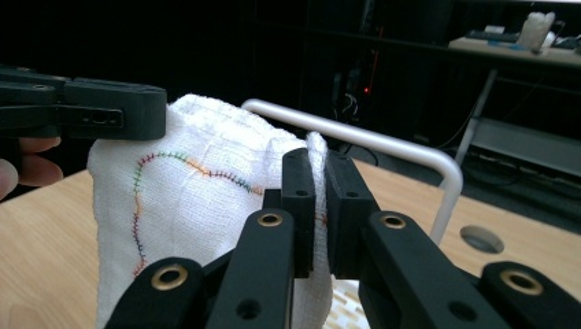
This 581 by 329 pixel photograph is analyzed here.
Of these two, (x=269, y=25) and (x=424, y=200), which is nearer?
(x=424, y=200)

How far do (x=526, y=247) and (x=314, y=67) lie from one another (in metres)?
1.261

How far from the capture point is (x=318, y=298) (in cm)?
9.0

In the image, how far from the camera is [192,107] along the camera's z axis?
0.498 ft

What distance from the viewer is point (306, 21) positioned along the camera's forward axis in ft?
4.517

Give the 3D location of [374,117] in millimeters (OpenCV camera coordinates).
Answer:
(586, -325, 2060)

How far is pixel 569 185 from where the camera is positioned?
5.360ft

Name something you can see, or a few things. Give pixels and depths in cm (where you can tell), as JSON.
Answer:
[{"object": "cloth", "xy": [185, 185], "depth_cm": 13.6}, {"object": "rack", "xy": [384, 140]}]

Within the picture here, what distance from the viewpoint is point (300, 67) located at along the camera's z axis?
1.425 m

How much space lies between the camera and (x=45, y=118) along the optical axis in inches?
4.44

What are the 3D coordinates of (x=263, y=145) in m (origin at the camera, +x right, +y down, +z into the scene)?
(-0.012, -0.008, 0.137)

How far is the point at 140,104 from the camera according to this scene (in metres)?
0.132

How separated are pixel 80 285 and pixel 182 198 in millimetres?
263

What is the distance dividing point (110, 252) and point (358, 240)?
131mm

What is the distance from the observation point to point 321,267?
0.287ft

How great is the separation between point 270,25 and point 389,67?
90.7cm

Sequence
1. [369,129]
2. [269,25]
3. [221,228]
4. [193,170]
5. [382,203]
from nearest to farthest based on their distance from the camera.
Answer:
1. [221,228]
2. [193,170]
3. [382,203]
4. [269,25]
5. [369,129]

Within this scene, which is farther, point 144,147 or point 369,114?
point 369,114
